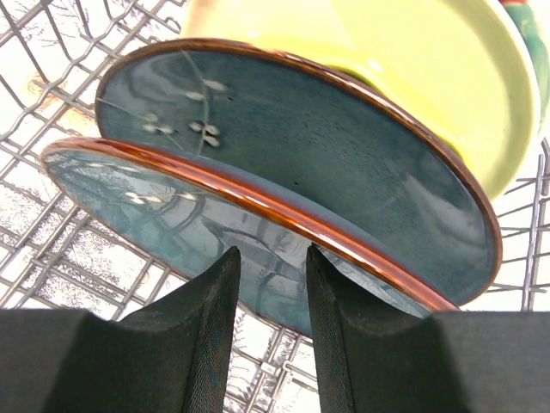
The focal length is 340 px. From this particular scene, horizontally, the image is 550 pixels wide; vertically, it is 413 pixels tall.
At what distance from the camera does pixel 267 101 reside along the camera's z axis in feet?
0.420

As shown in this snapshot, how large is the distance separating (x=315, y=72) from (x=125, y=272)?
0.216 meters

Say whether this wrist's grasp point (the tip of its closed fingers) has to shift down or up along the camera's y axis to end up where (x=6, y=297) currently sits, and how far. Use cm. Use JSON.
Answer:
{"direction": "down", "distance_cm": 4.1}

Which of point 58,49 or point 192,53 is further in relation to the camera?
point 58,49

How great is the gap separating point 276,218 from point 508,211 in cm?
39.2

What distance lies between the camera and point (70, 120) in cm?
27.7

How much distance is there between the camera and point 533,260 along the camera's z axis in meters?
0.368

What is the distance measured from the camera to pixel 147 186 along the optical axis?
0.120m

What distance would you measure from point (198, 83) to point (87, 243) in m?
0.184

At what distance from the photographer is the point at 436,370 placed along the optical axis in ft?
0.114

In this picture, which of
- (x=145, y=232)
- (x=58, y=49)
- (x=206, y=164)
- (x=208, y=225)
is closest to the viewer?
(x=206, y=164)

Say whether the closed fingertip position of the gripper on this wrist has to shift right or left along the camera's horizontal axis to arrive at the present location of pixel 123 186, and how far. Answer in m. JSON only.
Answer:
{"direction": "left", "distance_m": 0.055}

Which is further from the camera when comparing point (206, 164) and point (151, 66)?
point (151, 66)

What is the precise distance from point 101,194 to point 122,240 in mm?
134

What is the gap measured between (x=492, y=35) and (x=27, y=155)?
1.013 ft

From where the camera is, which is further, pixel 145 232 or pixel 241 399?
pixel 241 399

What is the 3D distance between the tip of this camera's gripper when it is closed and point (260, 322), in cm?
14.0

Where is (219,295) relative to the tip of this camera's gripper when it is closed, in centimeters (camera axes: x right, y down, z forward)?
(-1.4, 0.5, -5.5)

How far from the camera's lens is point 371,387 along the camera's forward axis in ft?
0.185

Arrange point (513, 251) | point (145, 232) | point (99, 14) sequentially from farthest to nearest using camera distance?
1. point (513, 251)
2. point (99, 14)
3. point (145, 232)

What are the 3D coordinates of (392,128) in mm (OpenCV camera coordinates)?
(39, -27, 111)

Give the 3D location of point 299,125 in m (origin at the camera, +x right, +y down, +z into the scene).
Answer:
(0.010, -0.033, 0.133)

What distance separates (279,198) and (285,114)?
0.179 ft

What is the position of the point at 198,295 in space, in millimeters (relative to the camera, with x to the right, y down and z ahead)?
(-21, 23, 90)

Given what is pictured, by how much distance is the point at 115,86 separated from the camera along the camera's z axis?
13.6 centimetres

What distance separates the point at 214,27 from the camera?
0.170 m

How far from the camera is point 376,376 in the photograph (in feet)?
0.177
